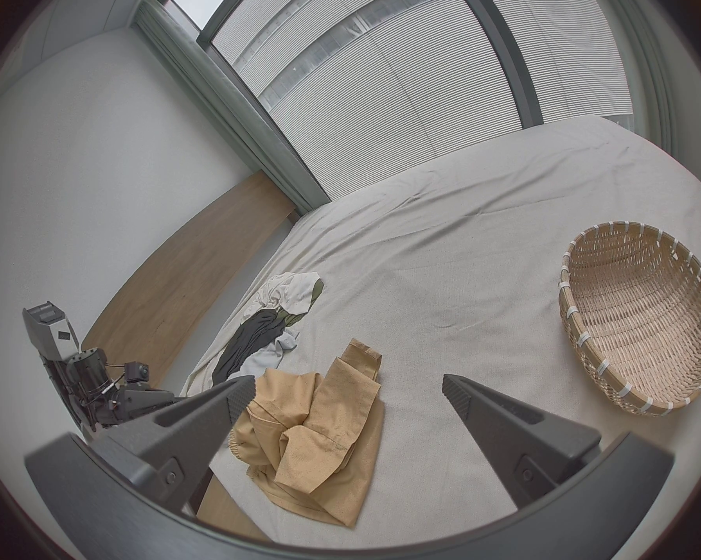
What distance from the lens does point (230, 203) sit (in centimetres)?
107.8

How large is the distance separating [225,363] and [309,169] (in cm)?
132.6

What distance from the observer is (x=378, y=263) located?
548mm

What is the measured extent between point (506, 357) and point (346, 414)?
0.810ft

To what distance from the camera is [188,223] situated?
870mm

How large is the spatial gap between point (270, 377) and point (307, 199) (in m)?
1.32

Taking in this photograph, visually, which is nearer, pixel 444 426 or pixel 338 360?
pixel 444 426

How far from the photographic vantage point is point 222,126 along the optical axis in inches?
40.97

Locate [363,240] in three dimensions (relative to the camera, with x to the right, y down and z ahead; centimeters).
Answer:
(4.5, -13.3, 68.3)

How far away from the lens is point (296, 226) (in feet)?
4.47

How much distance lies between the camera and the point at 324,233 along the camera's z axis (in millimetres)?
941

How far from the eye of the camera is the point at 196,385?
622 millimetres

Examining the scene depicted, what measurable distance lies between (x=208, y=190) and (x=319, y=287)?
1.05 m

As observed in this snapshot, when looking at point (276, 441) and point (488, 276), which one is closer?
point (276, 441)

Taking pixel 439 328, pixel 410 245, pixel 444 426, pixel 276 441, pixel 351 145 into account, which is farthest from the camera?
pixel 351 145

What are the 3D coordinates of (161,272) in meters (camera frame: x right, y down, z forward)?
(-0.893, -0.029, 0.734)

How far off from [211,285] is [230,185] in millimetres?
718

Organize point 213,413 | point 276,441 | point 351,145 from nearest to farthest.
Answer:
point 213,413 → point 276,441 → point 351,145

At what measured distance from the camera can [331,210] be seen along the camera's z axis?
1180 millimetres

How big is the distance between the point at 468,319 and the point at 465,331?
23mm

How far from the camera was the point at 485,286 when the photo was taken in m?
0.32

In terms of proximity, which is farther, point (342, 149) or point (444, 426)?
point (342, 149)

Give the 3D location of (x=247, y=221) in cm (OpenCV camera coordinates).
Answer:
(-64.1, -36.2, 115.1)
